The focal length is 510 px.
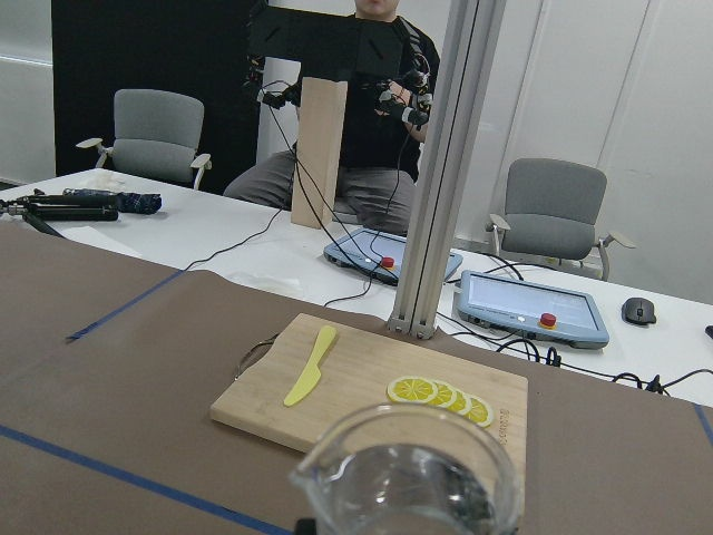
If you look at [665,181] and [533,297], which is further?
[665,181]

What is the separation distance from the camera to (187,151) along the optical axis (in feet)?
8.535

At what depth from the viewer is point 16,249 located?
86.7 cm

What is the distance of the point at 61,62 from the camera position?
8.845 ft

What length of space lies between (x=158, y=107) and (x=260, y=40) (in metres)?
1.459

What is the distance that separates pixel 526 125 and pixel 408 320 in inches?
76.92

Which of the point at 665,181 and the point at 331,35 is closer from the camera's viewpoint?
the point at 331,35

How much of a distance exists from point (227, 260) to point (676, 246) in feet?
7.257

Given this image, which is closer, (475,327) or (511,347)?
(511,347)

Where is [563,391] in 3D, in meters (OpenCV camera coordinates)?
(0.277, 0.170, 0.694)

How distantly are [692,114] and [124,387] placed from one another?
2.512 metres

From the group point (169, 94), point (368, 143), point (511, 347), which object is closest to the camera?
point (511, 347)

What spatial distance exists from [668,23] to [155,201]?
7.083 ft

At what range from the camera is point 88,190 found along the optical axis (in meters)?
1.366

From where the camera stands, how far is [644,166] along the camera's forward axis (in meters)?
2.353

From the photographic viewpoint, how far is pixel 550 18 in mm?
2233

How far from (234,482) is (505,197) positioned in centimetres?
206.5

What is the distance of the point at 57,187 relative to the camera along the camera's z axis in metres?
1.472

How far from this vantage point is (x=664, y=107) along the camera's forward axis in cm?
225.0

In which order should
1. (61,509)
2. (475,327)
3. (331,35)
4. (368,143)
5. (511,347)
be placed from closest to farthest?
(61,509)
(511,347)
(475,327)
(331,35)
(368,143)

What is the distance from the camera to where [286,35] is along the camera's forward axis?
1.287 m

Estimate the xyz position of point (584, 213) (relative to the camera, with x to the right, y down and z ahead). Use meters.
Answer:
(1.019, -0.235, 2.317)

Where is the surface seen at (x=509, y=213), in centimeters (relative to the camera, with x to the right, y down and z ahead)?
(68.8, -23.7, 233.4)
